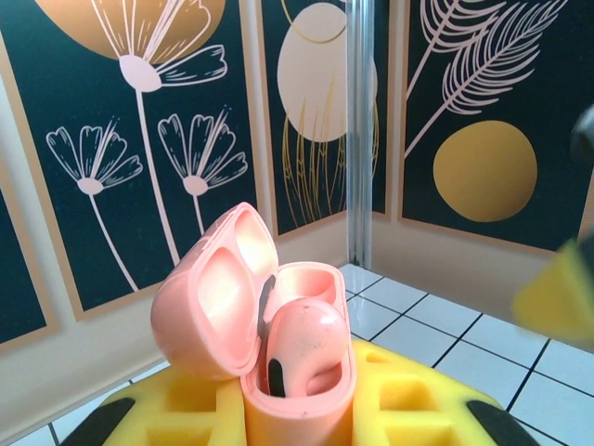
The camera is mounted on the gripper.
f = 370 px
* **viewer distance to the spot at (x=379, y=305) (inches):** 26.4
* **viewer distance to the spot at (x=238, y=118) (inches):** 23.5
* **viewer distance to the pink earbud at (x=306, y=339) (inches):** 2.6
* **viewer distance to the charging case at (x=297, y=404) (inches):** 2.5
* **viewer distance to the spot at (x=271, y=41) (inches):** 23.9
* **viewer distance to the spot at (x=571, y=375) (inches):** 19.2
